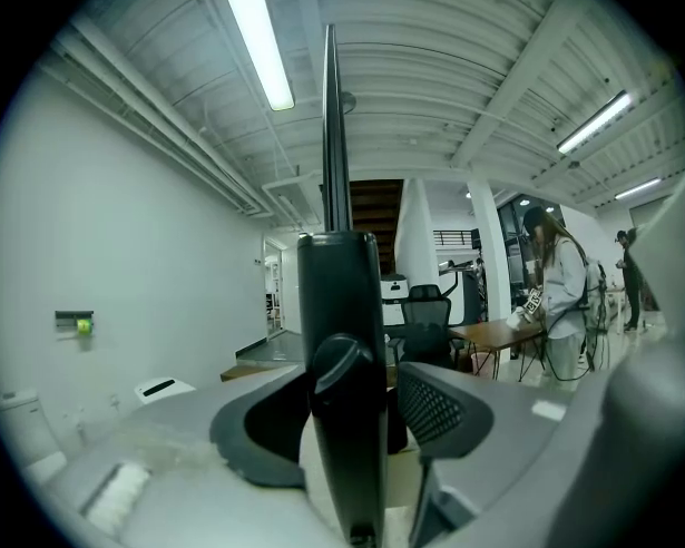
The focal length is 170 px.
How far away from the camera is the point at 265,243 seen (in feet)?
10.86

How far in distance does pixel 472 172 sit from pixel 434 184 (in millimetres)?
1631

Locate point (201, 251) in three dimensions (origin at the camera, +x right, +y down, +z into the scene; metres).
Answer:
(-1.633, -0.269, 1.614)

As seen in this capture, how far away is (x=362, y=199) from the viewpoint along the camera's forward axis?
248.8 cm

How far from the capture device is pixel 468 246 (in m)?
4.43

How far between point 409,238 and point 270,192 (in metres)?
2.15

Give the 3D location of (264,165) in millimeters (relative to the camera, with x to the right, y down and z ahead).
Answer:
(-1029, -1435, 1894)

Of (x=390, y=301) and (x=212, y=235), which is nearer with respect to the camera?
(x=212, y=235)

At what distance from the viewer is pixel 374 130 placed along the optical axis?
4.914 ft

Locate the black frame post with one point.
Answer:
(339, 303)

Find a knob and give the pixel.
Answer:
[335, 363]

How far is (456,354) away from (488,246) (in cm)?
148.0

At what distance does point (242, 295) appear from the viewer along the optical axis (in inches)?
92.92

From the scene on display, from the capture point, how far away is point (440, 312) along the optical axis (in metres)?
1.50

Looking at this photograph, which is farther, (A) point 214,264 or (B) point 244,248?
(B) point 244,248

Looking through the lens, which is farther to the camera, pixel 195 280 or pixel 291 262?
pixel 291 262

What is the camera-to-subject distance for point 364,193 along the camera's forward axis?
2475mm

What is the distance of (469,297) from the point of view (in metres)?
2.02

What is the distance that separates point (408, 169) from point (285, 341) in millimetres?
3394
